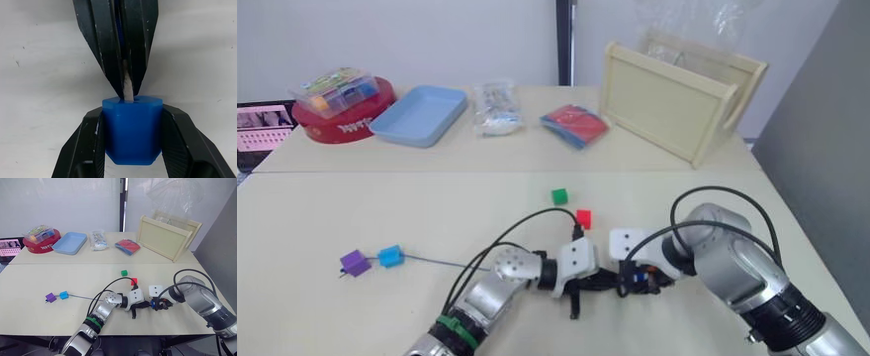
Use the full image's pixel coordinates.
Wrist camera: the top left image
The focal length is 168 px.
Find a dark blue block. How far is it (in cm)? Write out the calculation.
Pixel: (132, 129)
Edge pixels: (132, 101), (132, 164)
Size in the image = 164 - 101 = 63 px
Real size ≈ 3.1 cm
Distance = focal length · real size / size in the image = 168 · 3.1 / 63 = 8.3 cm
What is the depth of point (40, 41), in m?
0.098
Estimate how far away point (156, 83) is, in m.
0.097
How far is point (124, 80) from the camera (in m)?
0.081
